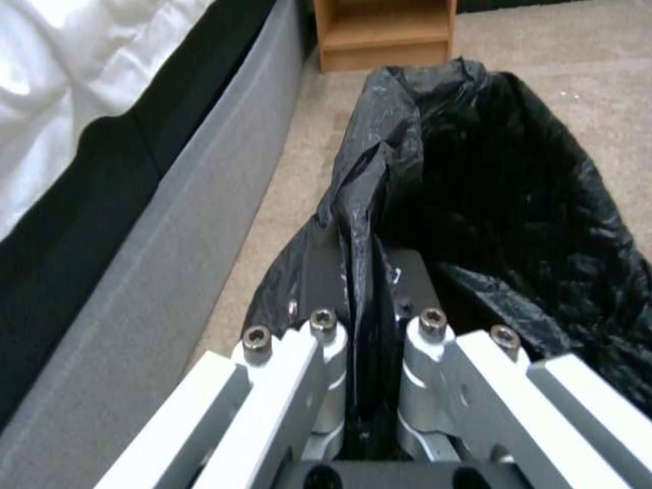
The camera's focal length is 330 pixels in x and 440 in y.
> between the spot at pixel column 273, row 237 and the spot at pixel column 150, row 273 which is further from camera
Answer in a sentence.
The farther one is the spot at pixel column 273, row 237.
> between the spot at pixel column 433, row 347 and the spot at pixel column 38, row 202 which is further from camera
Answer in a sentence.
The farther one is the spot at pixel column 38, row 202.
> between the spot at pixel column 68, row 341 and the spot at pixel column 457, row 24 which is further from camera
Answer in a sentence.
The farther one is the spot at pixel column 457, row 24.
